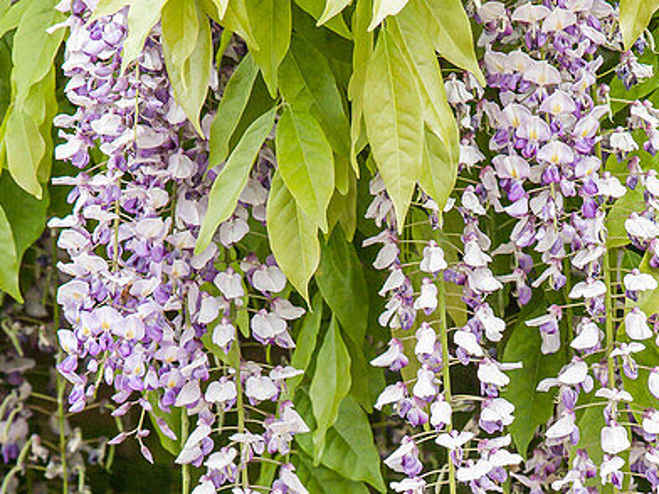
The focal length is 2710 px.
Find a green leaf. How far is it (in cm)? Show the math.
Location: (394, 118)
Opposite edges: (389, 27), (400, 224)
Size in pixels = sqrt((400 - 389)^2 + (224 - 27)^2) = 197 px
Actual size ≈ 8.8 cm
Depth = focal length * actual size / size in pixels = 2710 * 8.8 / 197 = 121.1 cm
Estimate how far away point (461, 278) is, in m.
1.314
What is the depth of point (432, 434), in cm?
130.7
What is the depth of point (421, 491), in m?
1.304
